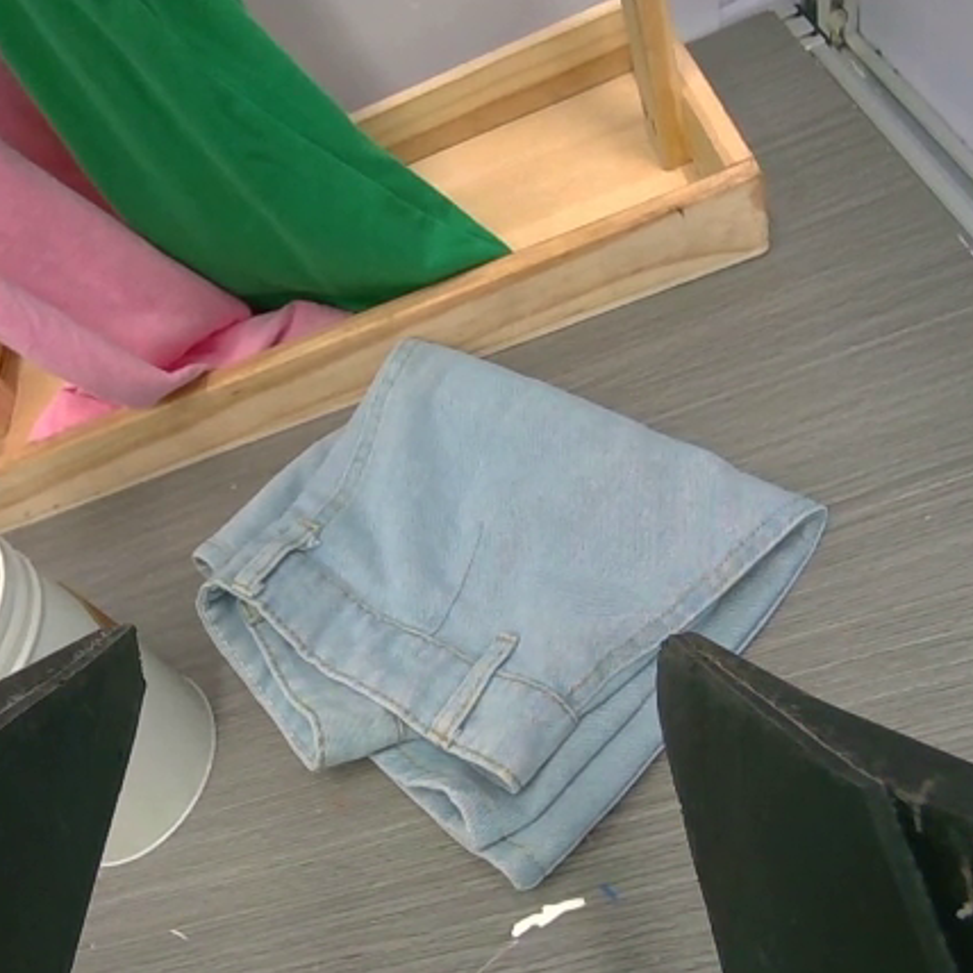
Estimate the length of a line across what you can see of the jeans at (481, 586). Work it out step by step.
True size ≈ 21.6 cm
Opposite edges: (334, 765), (622, 417)
Apparent size = √((622 − 334)² + (765 − 417)²) = 452 px
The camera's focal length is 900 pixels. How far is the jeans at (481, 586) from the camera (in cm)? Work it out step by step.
Depth = focal length × true size ÷ apparent size = 900 × 21.6 ÷ 452 = 43.0 cm
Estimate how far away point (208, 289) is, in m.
0.549
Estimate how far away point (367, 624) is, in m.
0.428
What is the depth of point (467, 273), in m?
0.495
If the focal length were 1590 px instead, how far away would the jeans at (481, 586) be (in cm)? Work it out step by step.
Depth = focal length × true size ÷ apparent size = 1590 × 21.6 ÷ 452 = 76.0 cm
